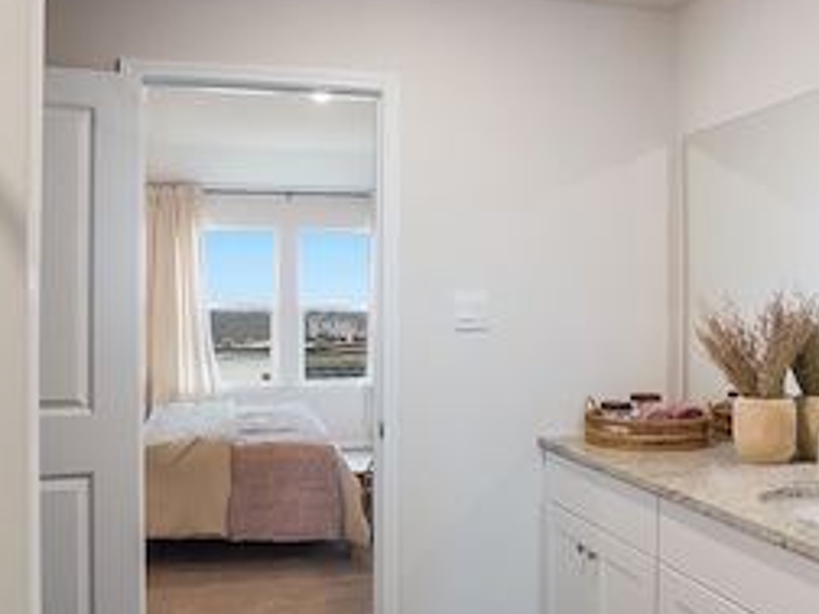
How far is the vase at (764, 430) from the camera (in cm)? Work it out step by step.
Endpoints: (764, 397), (764, 464)
Real size ≈ 18.9 cm
Size in pixels = 464 - 397 = 67 px
Focal length ≈ 870 px
Depth = focal length × real size / size in pixels = 870 × 18.9 / 67 = 245.4 cm
